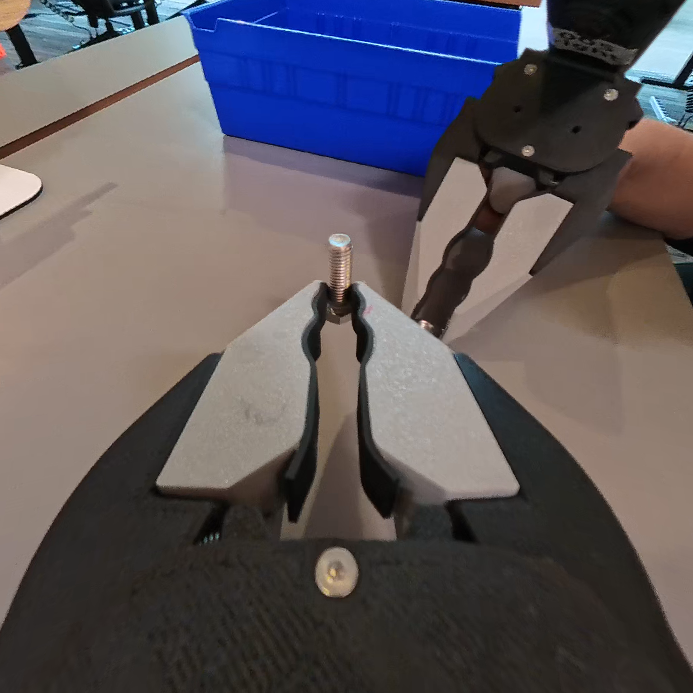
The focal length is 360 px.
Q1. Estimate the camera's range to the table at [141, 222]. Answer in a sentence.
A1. The distance between the camera and the table at [141, 222] comes out to 27.5 centimetres.

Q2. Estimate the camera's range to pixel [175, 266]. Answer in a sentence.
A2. The distance between the camera and pixel [175, 266] comes out to 25.0 centimetres.

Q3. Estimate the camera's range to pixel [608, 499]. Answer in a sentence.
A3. The distance between the camera and pixel [608, 499] comes out to 17.9 centimetres.

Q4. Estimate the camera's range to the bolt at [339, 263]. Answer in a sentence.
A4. The distance between the camera and the bolt at [339, 263] comes out to 12.8 centimetres.

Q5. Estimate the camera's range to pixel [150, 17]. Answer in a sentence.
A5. The distance between the camera and pixel [150, 17] comes out to 258.8 centimetres.

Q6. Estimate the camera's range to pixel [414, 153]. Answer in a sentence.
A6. The distance between the camera and pixel [414, 153] comes out to 32.5 centimetres.

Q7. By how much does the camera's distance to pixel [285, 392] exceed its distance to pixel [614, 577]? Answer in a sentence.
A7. Along the viewing axis, pixel [285, 392] lies beyond pixel [614, 577] by 2.8 centimetres.

